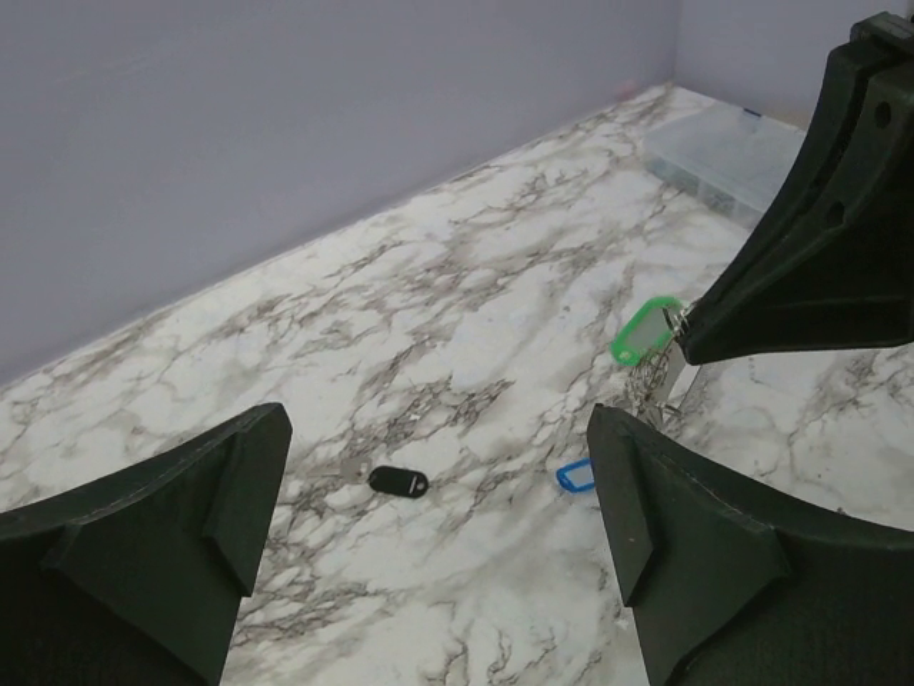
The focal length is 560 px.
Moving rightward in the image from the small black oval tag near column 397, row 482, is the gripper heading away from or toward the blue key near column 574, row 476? Toward
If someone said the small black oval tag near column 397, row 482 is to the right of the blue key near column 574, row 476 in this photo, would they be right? No
